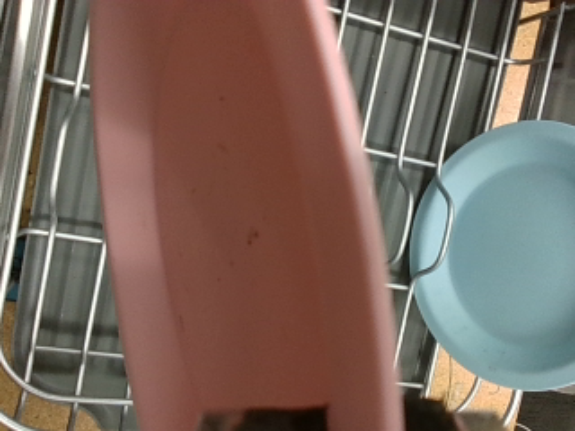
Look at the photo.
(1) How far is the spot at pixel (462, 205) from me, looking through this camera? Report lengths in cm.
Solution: 38.7
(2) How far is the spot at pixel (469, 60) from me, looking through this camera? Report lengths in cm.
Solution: 39.8
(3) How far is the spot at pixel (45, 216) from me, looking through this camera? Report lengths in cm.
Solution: 34.1
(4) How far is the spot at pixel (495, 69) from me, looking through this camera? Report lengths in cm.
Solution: 40.4
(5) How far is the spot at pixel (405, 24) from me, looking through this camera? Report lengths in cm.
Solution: 38.3
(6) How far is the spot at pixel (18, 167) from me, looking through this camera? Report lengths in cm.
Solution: 28.1
